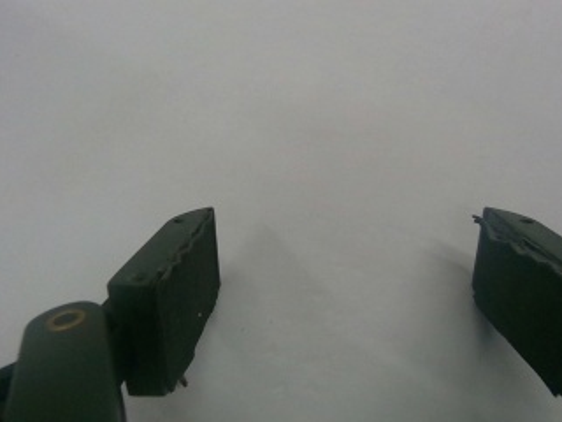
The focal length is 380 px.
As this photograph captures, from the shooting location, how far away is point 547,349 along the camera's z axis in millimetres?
63

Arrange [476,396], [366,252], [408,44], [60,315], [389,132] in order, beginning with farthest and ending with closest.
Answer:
[408,44] → [389,132] → [366,252] → [476,396] → [60,315]

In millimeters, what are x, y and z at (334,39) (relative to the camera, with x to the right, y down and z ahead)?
(22, -70, 153)

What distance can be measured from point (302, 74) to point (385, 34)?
0.135 ft

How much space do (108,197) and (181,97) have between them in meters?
0.046

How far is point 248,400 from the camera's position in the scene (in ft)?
0.298

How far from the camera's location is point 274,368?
3.69 inches

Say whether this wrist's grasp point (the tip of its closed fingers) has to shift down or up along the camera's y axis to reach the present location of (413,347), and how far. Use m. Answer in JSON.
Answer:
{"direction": "down", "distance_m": 0.028}

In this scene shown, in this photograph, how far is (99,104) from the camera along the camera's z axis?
5.64 inches

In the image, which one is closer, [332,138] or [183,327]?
[183,327]

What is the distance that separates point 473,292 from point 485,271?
0.021 meters

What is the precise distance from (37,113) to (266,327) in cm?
11.4

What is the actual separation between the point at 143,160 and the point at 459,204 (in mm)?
102

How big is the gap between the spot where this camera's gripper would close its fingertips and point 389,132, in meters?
0.042

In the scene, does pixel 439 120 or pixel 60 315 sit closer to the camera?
pixel 60 315

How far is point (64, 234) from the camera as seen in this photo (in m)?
0.118

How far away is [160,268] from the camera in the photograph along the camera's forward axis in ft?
0.219

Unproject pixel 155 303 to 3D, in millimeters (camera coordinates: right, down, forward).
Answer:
(-20, 15, 63)

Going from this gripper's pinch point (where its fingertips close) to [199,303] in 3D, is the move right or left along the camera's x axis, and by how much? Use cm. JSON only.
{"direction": "left", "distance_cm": 3.5}

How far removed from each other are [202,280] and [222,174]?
0.049 metres

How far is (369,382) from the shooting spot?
3.54 inches

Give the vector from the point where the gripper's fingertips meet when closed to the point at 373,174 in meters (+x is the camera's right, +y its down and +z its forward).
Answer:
(0.011, -0.018, 0.009)

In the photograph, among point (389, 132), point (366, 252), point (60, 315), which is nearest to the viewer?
point (60, 315)

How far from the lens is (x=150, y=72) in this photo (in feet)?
0.492

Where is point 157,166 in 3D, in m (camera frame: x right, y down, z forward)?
(-0.040, -0.015, 0.128)

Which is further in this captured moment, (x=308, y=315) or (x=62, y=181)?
(x=62, y=181)

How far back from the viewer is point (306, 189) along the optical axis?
119 mm
